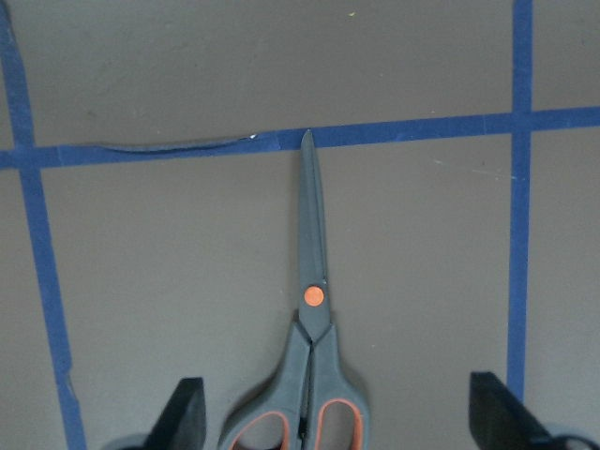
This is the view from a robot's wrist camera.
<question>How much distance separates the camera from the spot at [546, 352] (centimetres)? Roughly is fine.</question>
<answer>24</answer>
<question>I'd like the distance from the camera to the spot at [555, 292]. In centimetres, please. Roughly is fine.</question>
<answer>23</answer>
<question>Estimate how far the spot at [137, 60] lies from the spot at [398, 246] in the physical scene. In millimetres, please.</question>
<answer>155</answer>
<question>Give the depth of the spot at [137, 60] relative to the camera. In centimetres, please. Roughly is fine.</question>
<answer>20</answer>
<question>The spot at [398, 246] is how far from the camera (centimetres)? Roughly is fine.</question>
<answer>22</answer>
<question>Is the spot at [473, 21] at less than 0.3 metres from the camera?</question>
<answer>yes</answer>
